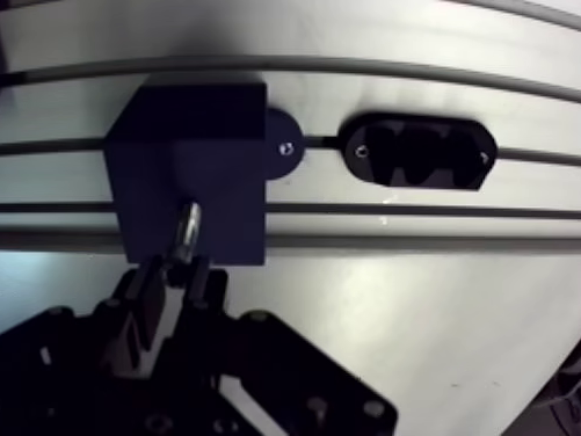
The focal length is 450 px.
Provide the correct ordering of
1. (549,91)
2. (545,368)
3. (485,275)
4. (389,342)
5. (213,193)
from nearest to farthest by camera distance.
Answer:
(213,193), (549,91), (485,275), (389,342), (545,368)

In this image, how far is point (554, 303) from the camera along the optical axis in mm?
363

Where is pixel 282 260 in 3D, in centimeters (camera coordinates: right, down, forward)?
(-0.6, 3.0, 31.4)

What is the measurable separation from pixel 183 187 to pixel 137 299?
0.258 feet

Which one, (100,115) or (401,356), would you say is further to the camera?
(401,356)

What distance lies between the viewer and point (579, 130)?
0.876 ft

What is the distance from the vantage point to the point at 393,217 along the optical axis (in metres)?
0.307

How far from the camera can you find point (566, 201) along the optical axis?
1.000 ft

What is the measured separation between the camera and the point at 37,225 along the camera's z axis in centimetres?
29.6

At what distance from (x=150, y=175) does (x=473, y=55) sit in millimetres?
194

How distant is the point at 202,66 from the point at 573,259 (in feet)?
1.085

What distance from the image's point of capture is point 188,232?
0.605 ft

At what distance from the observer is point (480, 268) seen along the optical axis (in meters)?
0.329

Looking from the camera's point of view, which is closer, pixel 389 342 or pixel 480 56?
pixel 480 56

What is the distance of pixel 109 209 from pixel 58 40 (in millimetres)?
125

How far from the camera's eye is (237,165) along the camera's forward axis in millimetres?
197

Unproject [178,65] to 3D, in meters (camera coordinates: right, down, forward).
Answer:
(-0.063, -0.088, 0.238)

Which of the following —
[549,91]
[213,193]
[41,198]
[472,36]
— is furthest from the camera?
[41,198]

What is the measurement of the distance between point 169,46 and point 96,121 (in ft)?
0.220

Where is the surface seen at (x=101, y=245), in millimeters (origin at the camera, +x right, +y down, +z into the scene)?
(-136, 19, 301)

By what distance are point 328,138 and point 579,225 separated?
23.6 cm

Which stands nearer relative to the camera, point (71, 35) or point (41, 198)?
point (71, 35)

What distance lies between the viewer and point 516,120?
0.861 feet
